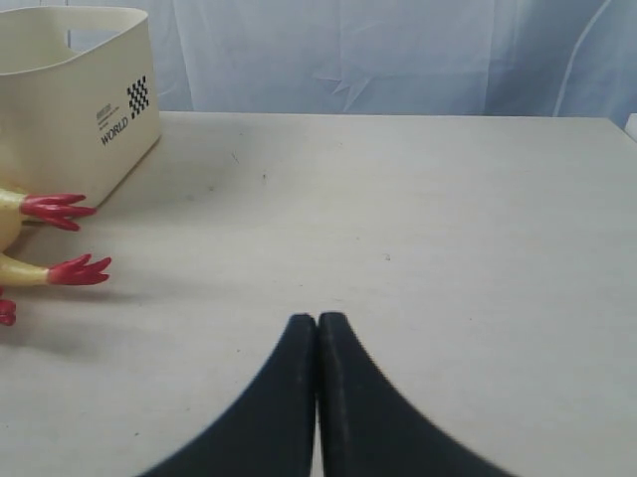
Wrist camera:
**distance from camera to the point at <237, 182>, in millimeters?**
About 519 mm.

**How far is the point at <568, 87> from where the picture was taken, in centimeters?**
About 69.2 cm.

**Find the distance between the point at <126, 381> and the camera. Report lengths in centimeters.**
About 31.4 cm.

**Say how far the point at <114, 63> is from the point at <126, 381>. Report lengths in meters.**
About 0.301 m.

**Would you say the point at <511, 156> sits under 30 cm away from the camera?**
No.

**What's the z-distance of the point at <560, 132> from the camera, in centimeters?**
About 60.5 cm.

